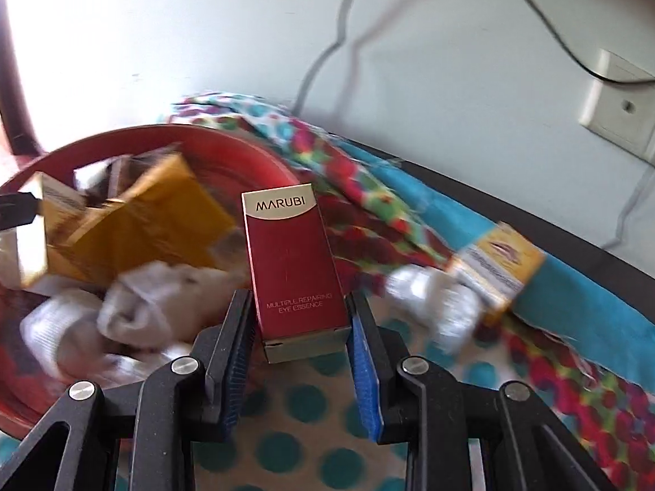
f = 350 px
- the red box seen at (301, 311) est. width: 2.7 centimeters
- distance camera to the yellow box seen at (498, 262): 22.4 centimeters
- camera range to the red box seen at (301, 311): 10.3 centimeters
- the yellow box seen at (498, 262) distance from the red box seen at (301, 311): 19.0 centimeters
